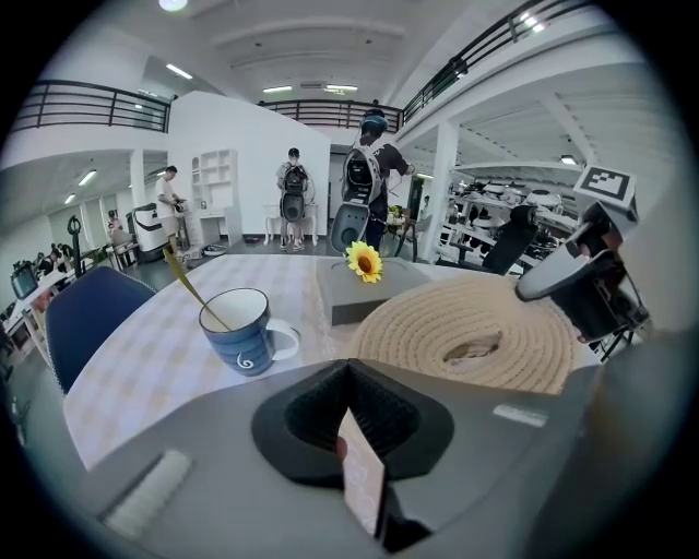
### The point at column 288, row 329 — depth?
0.166 metres

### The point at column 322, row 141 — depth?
2.563 metres

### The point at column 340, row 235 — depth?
1.478 metres

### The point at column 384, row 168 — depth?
1.199 metres

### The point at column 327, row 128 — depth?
3.364 metres

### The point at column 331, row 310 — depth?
0.252 metres

